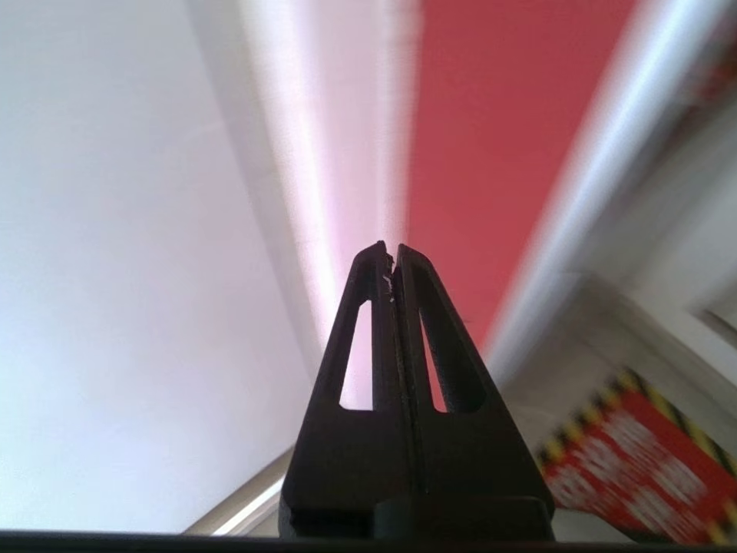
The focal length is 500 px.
Prompt: So how far away from us is point (665, 359) in this picture?
Response: Approximately 1.407 m

Prompt: i need the depth for point (313, 166)
Response: Approximately 0.426 m

Prompt: depth from camera for point (11, 144)
Response: Approximately 0.282 m

Prompt: How far into the scene is point (468, 128), counting from the camera?
Response: Approximately 0.376 m

Prompt: Camera distance of point (199, 433)?
Response: Approximately 0.705 m

Prompt: From the camera, how far is point (555, 271)?
Response: Approximately 0.416 m

Prompt: From this vantage point, how far off is point (499, 290)?
Response: Approximately 0.478 m

